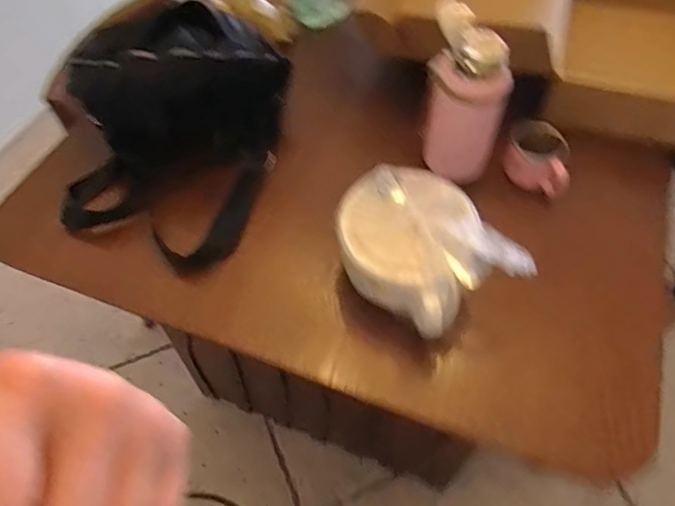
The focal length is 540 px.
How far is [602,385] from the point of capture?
566mm

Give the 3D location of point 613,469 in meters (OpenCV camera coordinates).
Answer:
(0.266, 0.208, 0.523)

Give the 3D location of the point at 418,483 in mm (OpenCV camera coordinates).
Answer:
(180, 513, 1205)

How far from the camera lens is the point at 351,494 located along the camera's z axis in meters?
1.214

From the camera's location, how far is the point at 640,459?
0.523 meters

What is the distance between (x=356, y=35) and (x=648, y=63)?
1.566 ft

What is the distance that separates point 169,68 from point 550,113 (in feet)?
1.734

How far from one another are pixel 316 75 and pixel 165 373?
2.740 ft

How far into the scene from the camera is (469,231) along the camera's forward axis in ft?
1.868

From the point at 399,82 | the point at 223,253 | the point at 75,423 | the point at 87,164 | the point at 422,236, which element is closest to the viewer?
the point at 75,423

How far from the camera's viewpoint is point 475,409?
573 millimetres

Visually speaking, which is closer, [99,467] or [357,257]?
[99,467]

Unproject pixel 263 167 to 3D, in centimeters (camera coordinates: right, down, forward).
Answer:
(-10.5, -12.2, 75.8)

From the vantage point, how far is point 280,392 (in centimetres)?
127.3

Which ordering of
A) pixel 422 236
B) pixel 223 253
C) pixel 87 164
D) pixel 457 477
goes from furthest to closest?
1. pixel 457 477
2. pixel 87 164
3. pixel 223 253
4. pixel 422 236

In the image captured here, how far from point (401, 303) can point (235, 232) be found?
247 mm

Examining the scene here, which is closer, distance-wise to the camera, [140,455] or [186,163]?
[140,455]

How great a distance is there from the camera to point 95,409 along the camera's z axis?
0.169 metres

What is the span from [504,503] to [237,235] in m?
0.865

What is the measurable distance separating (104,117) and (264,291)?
30.1 centimetres

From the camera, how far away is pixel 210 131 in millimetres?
723

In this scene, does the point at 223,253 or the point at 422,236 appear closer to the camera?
the point at 422,236

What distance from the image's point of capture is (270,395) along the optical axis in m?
1.275
